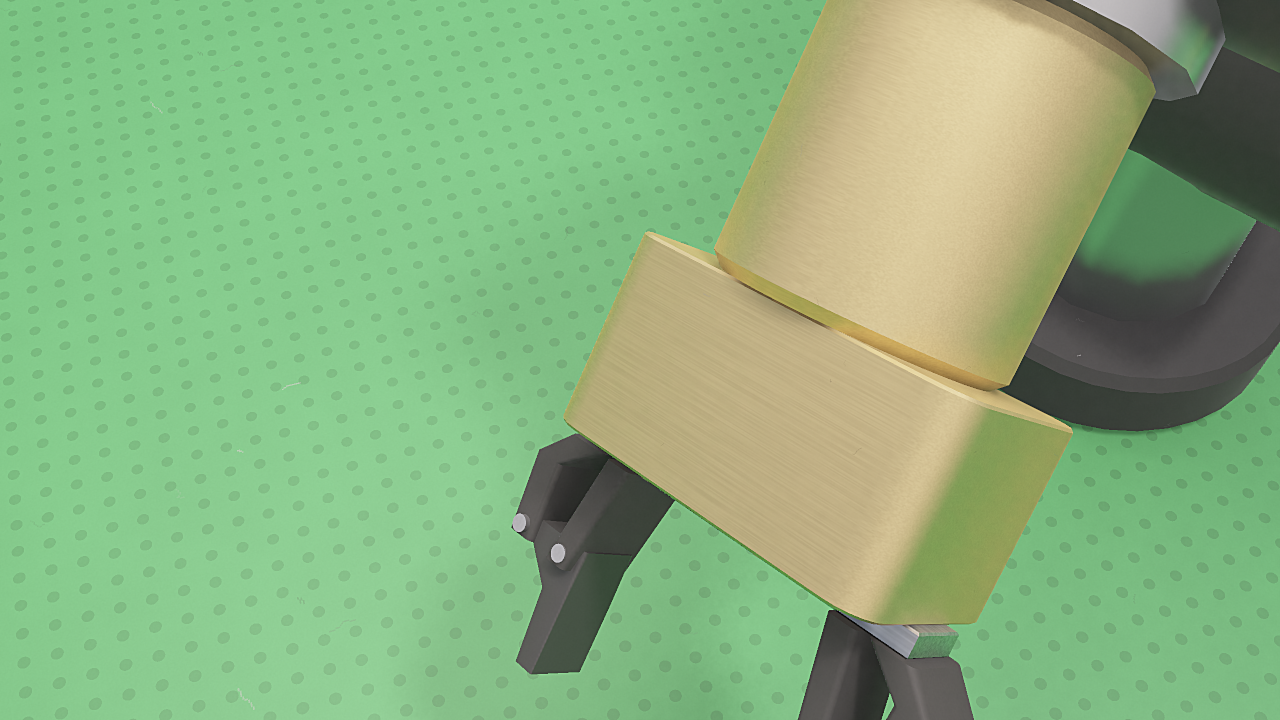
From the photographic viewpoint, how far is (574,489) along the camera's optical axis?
32.8cm

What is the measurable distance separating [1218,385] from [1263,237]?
7.7 centimetres

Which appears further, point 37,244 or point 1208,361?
point 37,244

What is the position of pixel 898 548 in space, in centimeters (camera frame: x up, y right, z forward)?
(-3.5, 4.8, 24.6)

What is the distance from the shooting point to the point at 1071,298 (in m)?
0.51

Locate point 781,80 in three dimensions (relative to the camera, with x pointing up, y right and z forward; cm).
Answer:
(13.4, 6.8, 63.0)

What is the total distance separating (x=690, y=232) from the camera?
574 millimetres

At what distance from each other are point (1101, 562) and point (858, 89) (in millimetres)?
294

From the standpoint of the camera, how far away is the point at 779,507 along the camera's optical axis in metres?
0.26

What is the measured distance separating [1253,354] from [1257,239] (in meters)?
0.06

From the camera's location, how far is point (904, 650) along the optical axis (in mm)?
259

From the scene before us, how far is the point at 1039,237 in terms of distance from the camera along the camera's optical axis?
256 mm

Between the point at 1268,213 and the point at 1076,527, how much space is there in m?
0.14

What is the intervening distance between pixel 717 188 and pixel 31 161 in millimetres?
309

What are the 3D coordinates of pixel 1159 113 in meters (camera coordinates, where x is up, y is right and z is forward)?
(0.077, 0.163, 0.413)

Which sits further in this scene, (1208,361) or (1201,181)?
(1208,361)

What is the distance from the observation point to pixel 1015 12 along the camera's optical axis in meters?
0.24

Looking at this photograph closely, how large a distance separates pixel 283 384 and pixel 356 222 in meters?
0.09

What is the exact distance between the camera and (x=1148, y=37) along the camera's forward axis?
0.24 meters

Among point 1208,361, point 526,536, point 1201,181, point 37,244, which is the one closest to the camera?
point 526,536

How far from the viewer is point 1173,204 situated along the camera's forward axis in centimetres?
45.3

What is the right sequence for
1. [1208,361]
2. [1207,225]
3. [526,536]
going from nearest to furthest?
[526,536] < [1207,225] < [1208,361]

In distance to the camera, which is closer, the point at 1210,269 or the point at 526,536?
the point at 526,536
